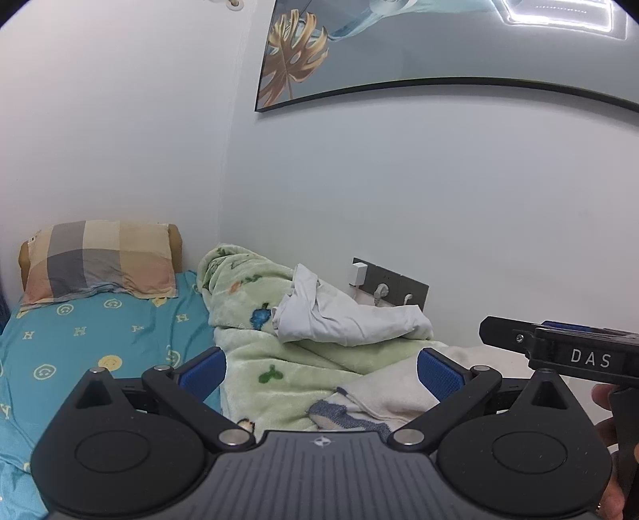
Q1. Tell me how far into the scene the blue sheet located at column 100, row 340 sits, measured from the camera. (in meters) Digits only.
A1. 0.703

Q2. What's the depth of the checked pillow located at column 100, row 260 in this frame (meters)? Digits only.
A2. 0.992

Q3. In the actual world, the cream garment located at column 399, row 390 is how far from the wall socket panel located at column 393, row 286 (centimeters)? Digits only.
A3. 43.3

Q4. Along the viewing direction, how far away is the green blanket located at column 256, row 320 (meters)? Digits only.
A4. 0.627

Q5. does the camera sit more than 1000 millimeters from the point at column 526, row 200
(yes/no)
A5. No

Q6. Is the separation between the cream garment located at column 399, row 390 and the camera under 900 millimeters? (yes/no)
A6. Yes

